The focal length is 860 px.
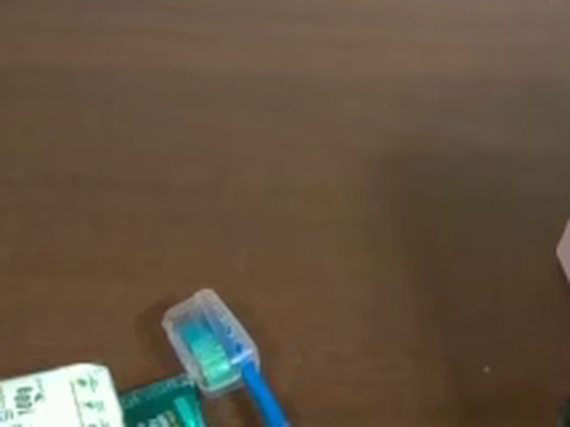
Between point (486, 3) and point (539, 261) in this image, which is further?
point (486, 3)

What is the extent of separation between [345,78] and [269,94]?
0.162 ft

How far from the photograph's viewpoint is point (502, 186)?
1.404 feet

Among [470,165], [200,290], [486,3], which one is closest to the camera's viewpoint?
[200,290]

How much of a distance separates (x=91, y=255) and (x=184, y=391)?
0.285 ft

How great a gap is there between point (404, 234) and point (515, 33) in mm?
230

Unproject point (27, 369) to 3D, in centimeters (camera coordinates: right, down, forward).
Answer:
(-9.2, 5.6, 30.2)

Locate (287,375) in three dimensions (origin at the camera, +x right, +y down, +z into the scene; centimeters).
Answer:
(-0.1, 5.8, 31.9)

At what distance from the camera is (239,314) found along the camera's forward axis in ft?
1.113

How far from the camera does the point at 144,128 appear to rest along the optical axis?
0.429 m

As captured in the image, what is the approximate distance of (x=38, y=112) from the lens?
0.430m

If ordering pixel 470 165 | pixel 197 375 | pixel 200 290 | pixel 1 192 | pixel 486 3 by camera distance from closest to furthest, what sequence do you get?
pixel 197 375, pixel 200 290, pixel 1 192, pixel 470 165, pixel 486 3

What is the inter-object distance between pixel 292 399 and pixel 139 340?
59 mm

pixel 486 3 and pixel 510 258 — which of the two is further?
pixel 486 3

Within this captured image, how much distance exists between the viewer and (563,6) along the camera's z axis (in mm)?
599

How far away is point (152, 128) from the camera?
430 millimetres

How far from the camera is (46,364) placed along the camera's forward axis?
0.306 metres

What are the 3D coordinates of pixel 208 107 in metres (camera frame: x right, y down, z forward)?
(-0.041, -0.056, 0.452)

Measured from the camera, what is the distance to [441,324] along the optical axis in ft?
1.150

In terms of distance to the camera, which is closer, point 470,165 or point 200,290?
point 200,290

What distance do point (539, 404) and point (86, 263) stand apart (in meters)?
0.176

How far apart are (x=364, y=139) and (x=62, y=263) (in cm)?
17.4

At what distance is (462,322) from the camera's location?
353mm
